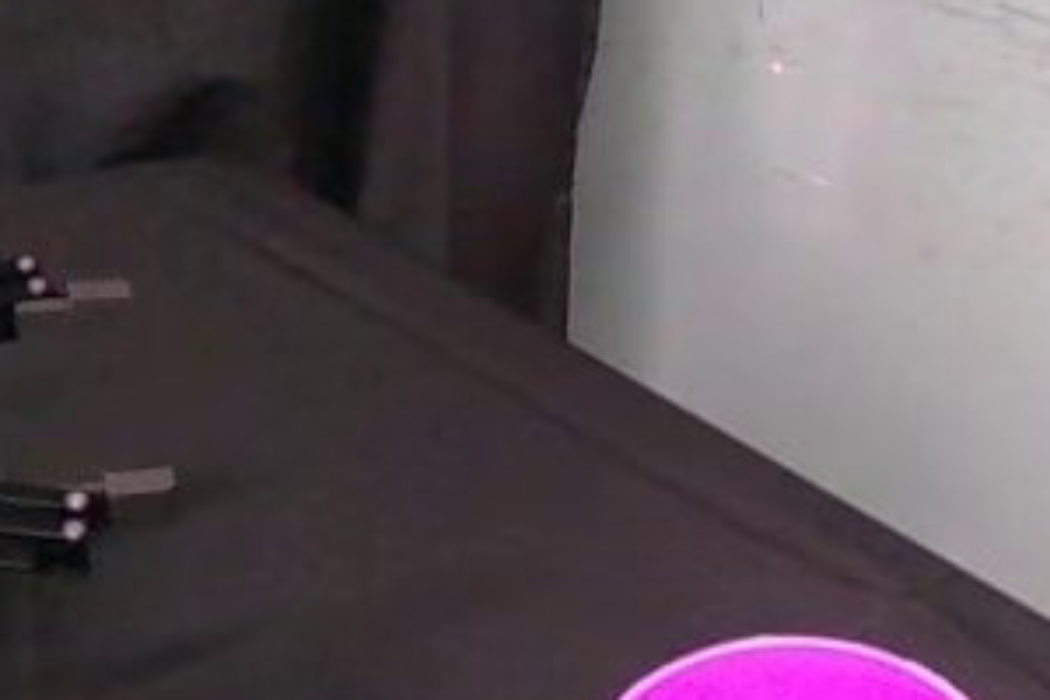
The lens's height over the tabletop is 12.8 inches.
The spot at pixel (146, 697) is 0.0 inches above the tabletop.
